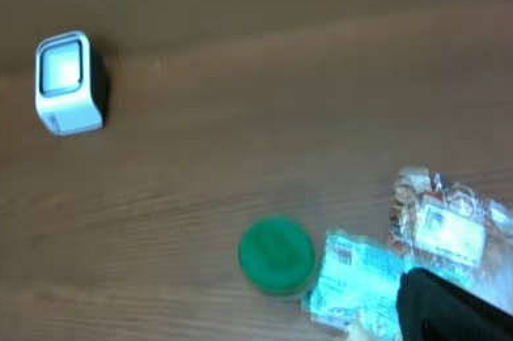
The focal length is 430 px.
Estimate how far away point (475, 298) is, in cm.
7.5
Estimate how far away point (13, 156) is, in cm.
65.5
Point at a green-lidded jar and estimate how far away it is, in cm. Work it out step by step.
Position in the image: (276, 254)
Opposite edges: (278, 217), (278, 297)
Apparent size = 297 - 217 = 80 px
True size ≈ 6.7 cm
Depth = focal length * true size / apparent size = 430 * 6.7 / 80 = 36.0 cm
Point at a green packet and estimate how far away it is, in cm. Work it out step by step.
Position in the image: (352, 297)
Opposite edges: (368, 332), (396, 256)
Apparent size = sqrt((396 - 368)^2 + (332 - 256)^2) = 81 px
True size ≈ 6.6 cm
Depth = focal length * true size / apparent size = 430 * 6.6 / 81 = 35.0 cm
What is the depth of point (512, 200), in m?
0.406
